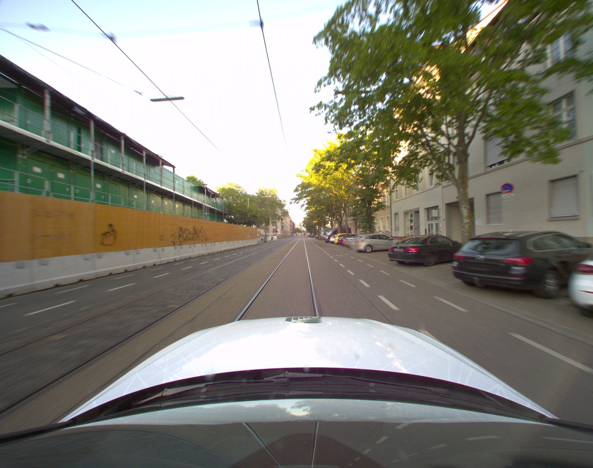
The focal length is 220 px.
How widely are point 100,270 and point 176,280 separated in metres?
3.88

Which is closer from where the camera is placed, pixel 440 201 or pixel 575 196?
pixel 575 196

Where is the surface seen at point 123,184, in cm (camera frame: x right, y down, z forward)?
(-1366, -364, 1715)

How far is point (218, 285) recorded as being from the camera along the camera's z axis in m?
7.13

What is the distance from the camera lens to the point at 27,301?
5.87 m

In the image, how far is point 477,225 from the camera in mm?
13569

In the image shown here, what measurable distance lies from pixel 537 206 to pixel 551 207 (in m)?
0.54

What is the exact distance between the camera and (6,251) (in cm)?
635

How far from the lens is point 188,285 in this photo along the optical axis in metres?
7.24

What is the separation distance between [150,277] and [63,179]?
363 inches

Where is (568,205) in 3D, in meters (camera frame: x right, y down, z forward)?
(10.83, -1.08, 8.97)

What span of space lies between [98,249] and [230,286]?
6.69 metres

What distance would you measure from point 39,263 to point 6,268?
801mm

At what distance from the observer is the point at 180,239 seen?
1533cm

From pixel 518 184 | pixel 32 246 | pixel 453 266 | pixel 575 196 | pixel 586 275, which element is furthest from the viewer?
pixel 518 184

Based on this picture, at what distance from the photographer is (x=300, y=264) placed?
11.3 meters

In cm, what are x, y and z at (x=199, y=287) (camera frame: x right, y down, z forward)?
(-312, 168, 684)

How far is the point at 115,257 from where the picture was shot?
9959 millimetres

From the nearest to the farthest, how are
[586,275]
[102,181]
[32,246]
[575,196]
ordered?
[586,275], [32,246], [575,196], [102,181]

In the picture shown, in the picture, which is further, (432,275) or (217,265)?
(217,265)

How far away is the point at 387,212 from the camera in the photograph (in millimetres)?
27988

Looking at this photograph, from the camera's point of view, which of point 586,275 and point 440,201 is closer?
point 586,275

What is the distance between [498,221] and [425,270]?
692cm
